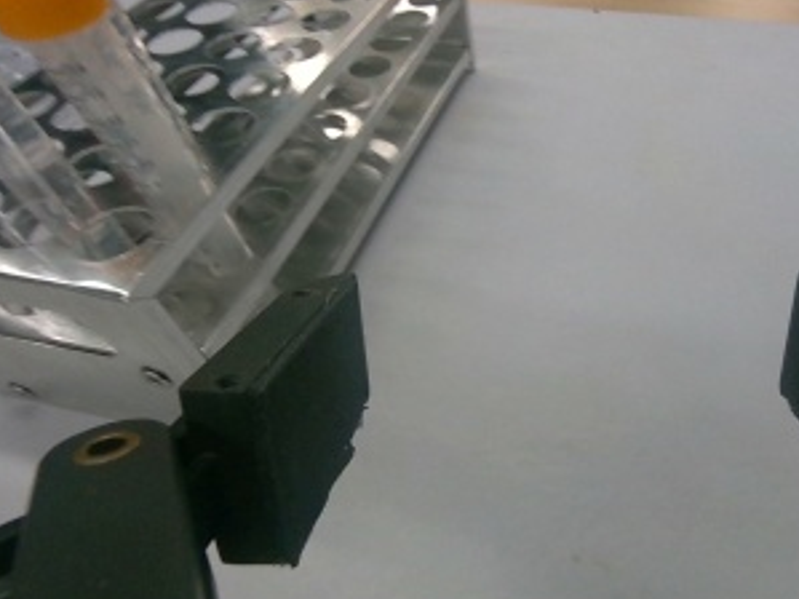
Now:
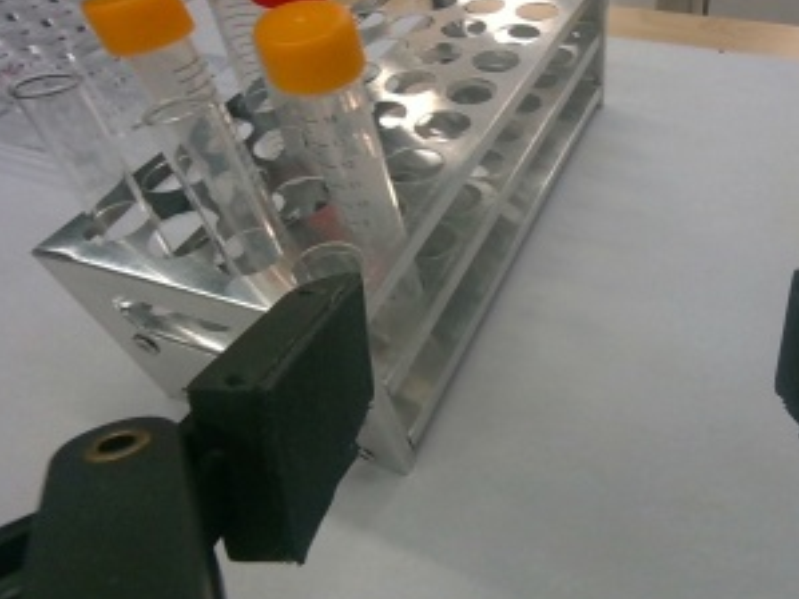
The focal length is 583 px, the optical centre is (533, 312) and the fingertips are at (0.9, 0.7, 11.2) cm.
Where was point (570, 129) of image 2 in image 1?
[433, 93]
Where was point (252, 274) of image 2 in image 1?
[37, 243]
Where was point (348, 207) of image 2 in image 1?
[131, 168]
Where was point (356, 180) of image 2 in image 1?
[131, 137]
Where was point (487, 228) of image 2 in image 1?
[327, 192]
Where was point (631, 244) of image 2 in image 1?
[496, 203]
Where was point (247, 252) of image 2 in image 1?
[30, 222]
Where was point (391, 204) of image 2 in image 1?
[187, 163]
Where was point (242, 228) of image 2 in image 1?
[25, 200]
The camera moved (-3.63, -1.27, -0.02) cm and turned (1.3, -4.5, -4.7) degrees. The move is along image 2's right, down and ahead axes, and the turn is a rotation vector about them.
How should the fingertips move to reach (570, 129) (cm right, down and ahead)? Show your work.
Same point in image 1: (433, 93)
Lens distortion: small
Without the rotation = (433, 93) rotated by (-1.3, 4.5, 4.7) degrees = (498, 104)
Parallax in x = 498 − 570 = -72 px
Pixels from centre = 498 − 533 = -35 px
Depth = (focal length × move right − pixels from centre × move ahead) / parallax = (583 × (-3.63) − (-35) × (-0.02)) / (-72) = (-2116.29 − 0.7) / (-72) = -2116.99 / (-72) = 29.4 cm
Right of the camera = (x − centre x) × depth / focal length = (570 − 533) × 29.4 / 583 = 1.9 cm
Down from the camera = (y − centre y) × depth / focal length = (129 − 312) × 29.4 / 583 = -9.2 cm
From the fingertips = (right, down, depth) − fingertips = (1.9, -9.2, 29.4) − (0.9, 0.7, 11.2) = (1.0, -9.9, 18.2) cm
Would the fingertips close on that exact spot? no
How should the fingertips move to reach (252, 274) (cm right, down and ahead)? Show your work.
Same point in image 1: (37, 243)
Lens distortion: small
Without the rotation = (37, 243) rotated by (-1.3, 4.5, 4.7) degrees = (119, 224)
Parallax in x = 119 − 252 = -133 px
Pixels from centre = 119 − 533 = -414 px
Depth = (focal length × move right − pixels from centre × move ahead) / parallax = (583 × (-3.63) − (-414) × (-0.02)) / (-133) = (-2116.29 − 8.28) / (-133) = -2124.57 / (-133) = 16.0 cm
Right of the camera = (x − centre x) × depth / focal length = (252 − 533) × 16.0 / 583 = -7.7 cm
Down from the camera = (y − centre y) × depth / focal length = (274 − 312) × 16.0 / 583 = -1.0 cm
From the fingertips = (right, down, depth) − fingertips = (-7.7, -1.0, 16.0) − (0.9, 0.7, 11.2) = (-8.6, -1.7, 4.8) cm
Would the fingertips close on that exact spot? no
